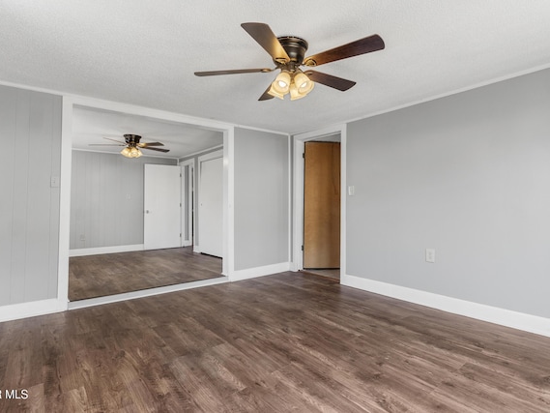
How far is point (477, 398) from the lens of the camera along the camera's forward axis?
62.6 inches

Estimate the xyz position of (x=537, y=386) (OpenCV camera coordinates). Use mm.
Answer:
(1579, 1078, 1693)

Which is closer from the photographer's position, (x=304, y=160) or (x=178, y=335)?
(x=178, y=335)

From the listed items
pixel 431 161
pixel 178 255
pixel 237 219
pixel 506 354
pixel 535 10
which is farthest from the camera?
pixel 178 255

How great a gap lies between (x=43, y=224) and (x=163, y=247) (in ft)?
14.3

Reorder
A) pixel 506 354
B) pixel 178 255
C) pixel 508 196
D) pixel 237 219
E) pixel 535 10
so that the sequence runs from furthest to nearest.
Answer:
pixel 178 255 > pixel 237 219 > pixel 508 196 > pixel 506 354 > pixel 535 10

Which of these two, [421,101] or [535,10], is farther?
[421,101]

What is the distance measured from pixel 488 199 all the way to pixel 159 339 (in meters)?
3.17

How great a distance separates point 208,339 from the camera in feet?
7.89

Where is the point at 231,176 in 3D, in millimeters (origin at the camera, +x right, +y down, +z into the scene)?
(-628, -439, 4316)

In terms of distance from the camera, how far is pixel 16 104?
9.60ft

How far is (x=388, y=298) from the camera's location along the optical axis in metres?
3.39

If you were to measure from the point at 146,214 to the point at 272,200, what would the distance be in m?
3.81

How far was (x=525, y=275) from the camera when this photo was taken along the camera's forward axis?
247 cm

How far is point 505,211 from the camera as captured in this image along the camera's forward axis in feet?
8.48

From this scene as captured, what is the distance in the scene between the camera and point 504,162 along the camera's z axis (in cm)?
260

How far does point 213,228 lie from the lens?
20.5 ft

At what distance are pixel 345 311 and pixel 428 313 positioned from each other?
830 mm

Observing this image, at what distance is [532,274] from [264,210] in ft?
10.8

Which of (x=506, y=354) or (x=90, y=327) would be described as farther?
(x=90, y=327)

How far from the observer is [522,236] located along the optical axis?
8.16 ft

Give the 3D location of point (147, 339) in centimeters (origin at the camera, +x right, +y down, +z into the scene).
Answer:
(-102, 107, 240)

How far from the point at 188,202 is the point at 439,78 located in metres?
6.11
